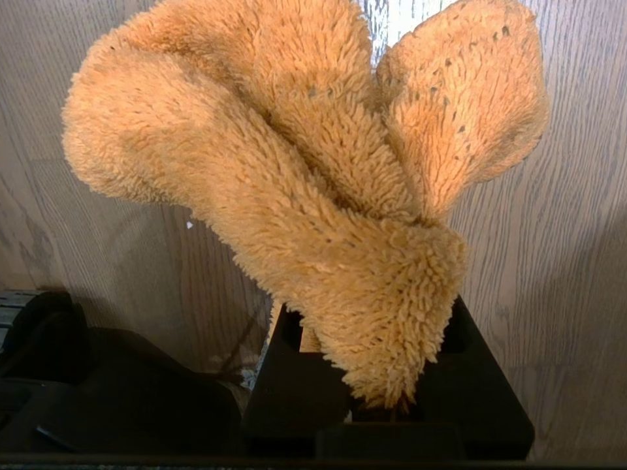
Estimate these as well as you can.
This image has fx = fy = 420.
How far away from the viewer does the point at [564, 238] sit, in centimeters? Close to 47.7 cm.
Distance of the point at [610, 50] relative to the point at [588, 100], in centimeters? It comes to 4.8 cm.
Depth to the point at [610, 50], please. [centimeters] Estimated at 39.7 cm.
